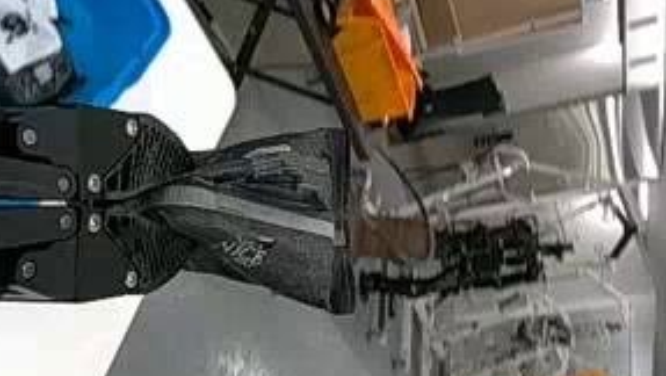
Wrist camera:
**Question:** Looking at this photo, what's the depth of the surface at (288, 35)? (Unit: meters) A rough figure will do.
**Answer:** 2.75

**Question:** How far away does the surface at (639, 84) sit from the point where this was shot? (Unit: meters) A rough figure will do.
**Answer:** 4.28

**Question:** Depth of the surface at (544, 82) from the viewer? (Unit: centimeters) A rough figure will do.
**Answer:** 489

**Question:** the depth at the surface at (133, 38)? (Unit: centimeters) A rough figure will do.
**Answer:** 55

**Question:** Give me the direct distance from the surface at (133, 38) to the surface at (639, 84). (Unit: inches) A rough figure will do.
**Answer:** 188

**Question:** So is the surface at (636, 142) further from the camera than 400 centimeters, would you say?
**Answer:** yes

